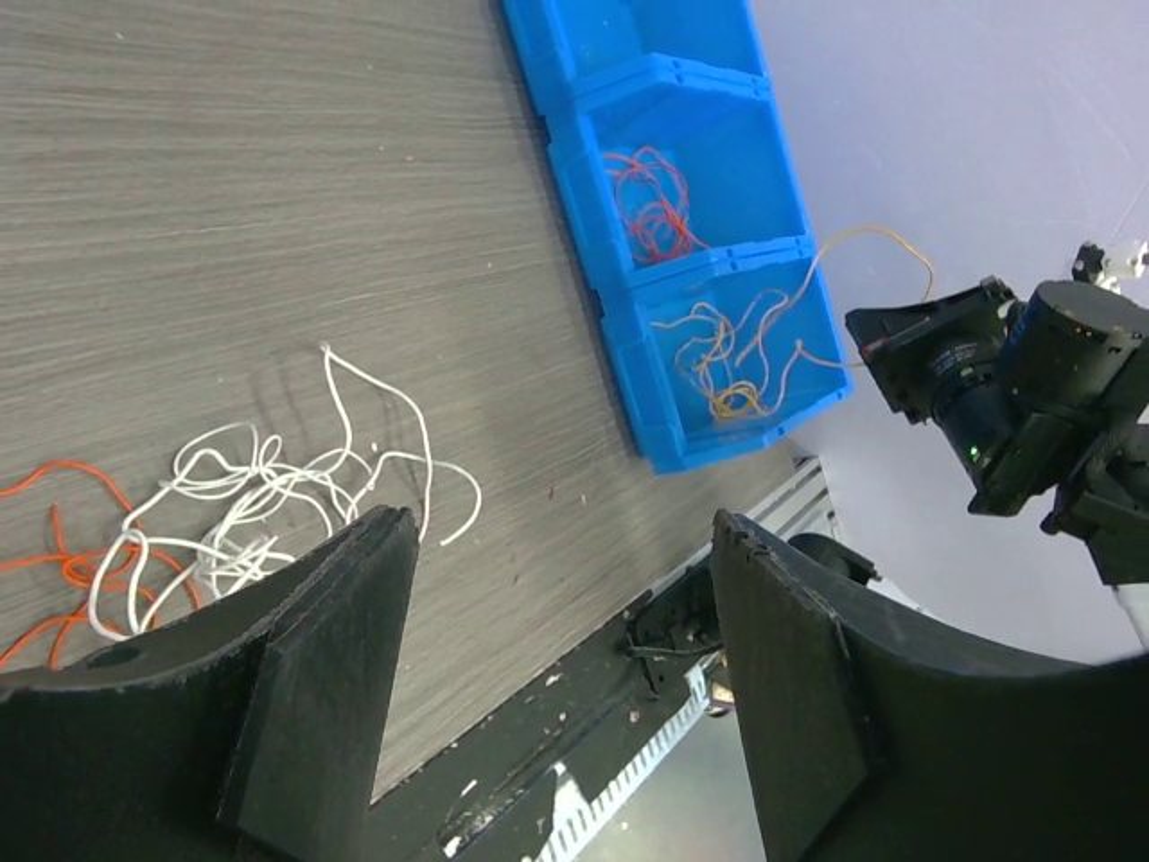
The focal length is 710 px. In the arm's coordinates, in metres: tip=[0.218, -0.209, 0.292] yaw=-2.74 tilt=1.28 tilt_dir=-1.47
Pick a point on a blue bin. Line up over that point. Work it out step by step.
Blue bin: at (675, 430)
Spot straight below the gripper: (159, 583)
Gap right in the picture ≈ 0.341 m
Gap up in the picture ≈ 0.135 m
Picture right, in the arm's axes = (cos(yaw), sin(yaw)) = (cos(-2.74), sin(-2.74)) = (-0.920, -0.391)
Picture up, in the arm's axes = (-sin(yaw), cos(yaw)) = (0.391, -0.920)
Move = gap right × picture right + gap up × picture up = 0.341 × (-0.920, -0.391) + 0.135 × (0.391, -0.920) = (-0.261, -0.258) m
Target = tip + move = (0.218, -0.209) + (-0.261, -0.258) = (-0.043, -0.467) m
Length of the move = √((-0.261)² + (-0.258)²) = 0.367 m
Lined up to begin with (within 0.02 m)? 0.367 ≥ 0.02, so no
